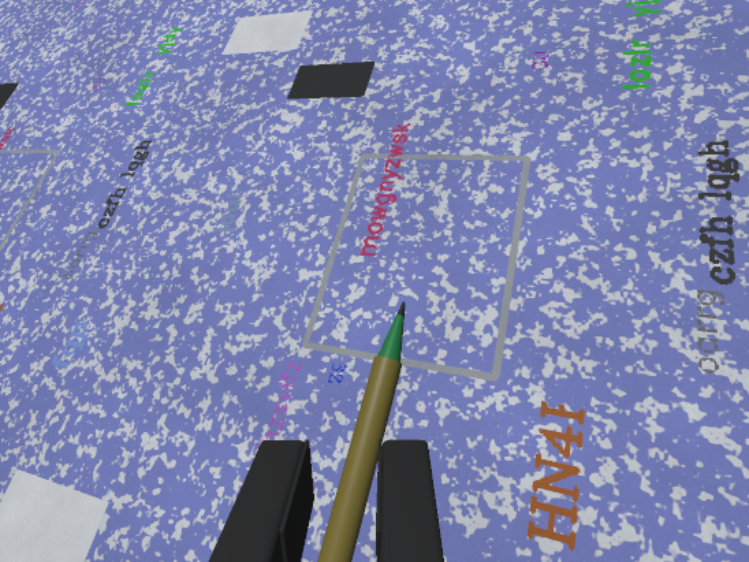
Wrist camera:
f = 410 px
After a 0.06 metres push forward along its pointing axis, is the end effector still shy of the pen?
No
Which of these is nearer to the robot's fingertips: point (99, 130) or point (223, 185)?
Point (223, 185)
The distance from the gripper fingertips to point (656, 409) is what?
0.097 metres
